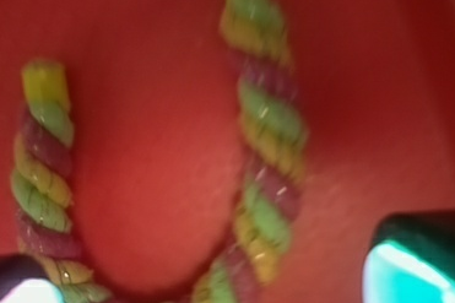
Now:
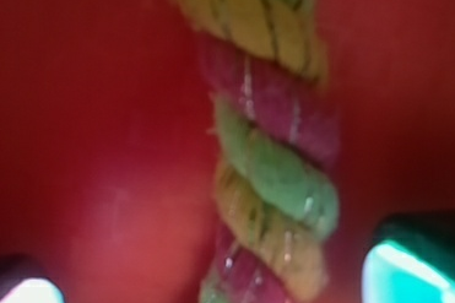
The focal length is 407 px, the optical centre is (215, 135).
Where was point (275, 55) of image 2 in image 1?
[279, 161]
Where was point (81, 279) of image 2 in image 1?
[149, 241]
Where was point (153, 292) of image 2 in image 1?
[185, 259]
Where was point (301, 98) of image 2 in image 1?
[286, 183]
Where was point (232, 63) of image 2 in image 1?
[260, 158]
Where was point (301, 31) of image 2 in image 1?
[294, 154]
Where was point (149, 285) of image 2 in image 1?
[184, 254]
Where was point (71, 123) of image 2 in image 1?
[171, 159]
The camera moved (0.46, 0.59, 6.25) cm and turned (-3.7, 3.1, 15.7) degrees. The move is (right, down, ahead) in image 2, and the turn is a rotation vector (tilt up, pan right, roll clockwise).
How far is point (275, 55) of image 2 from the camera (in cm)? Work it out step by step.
Same point in image 1: (279, 161)
Lens distortion: small
Without the rotation = (279, 161) rotated by (3.7, -3.1, -15.7) degrees = (258, 120)
Disparity in y = 120 - 55 = 65 px
Pixels from centre = 120 - 135 = -15 px
Depth = (focal length * move down - pixels from centre * move ahead) / disparity = (407 * 0.59 - (-15) * 6.25) / 65 = (240.13 - (-93.75)) / 65 = 333.88 / 65 = 5.1 cm
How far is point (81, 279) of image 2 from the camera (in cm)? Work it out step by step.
Same point in image 1: (149, 241)
Lens distortion: small
Without the rotation = (149, 241) rotated by (3.7, -3.1, -15.7) degrees = (155, 231)
Disparity in x = 155 - 81 = 74 px
Pixels from centre = 155 - 215 = -60 px
Depth = (focal length * move right - pixels from centre * move ahead) / disparity = (407 * 0.46 - (-60) * 6.25) / 74 = (187.22 - (-375)) / 74 = 562.22 / 74 = 7.6 cm
